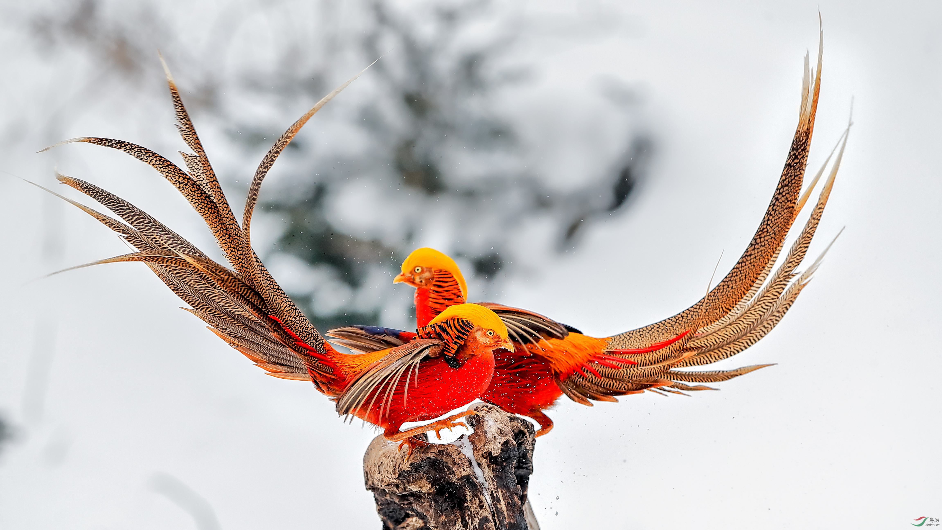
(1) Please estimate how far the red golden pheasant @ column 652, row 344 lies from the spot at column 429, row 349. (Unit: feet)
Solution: About 1.3 feet
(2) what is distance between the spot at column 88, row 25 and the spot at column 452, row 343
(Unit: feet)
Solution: About 3.8 feet
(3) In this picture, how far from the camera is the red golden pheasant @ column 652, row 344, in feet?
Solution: About 4.7 feet
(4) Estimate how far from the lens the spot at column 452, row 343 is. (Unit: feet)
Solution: About 4.0 feet
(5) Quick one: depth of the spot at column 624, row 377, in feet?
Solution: About 4.6 feet
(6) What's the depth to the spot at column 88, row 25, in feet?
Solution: About 6.0 feet
